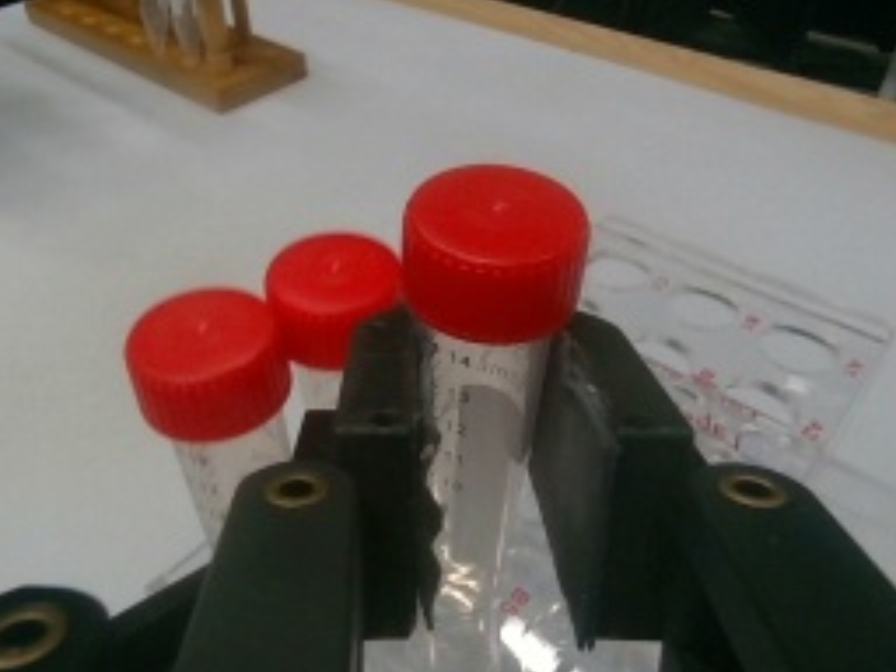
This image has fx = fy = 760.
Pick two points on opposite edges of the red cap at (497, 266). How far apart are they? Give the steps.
Actual size ≈ 1.9 cm
Edges: (497, 166), (497, 341)
Size in pixels = 341 − 166 = 175 px
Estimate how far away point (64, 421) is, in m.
0.26
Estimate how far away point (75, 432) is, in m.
0.26
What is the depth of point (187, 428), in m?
0.09
